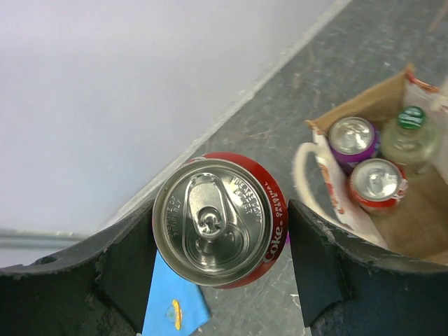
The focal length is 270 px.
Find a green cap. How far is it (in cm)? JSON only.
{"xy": [413, 117], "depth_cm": 28.3}
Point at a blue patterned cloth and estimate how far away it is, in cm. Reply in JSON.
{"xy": [176, 311], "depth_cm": 55.5}
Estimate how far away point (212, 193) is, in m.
0.12
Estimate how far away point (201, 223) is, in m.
0.12
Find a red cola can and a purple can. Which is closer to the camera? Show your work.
Red cola can: at (220, 211), depth ≈ 11.8 cm
Purple can: at (353, 138), depth ≈ 36.2 cm
Compare the depths: 11.8 < 36.2
Answer: red cola can
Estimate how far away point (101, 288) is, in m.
0.07
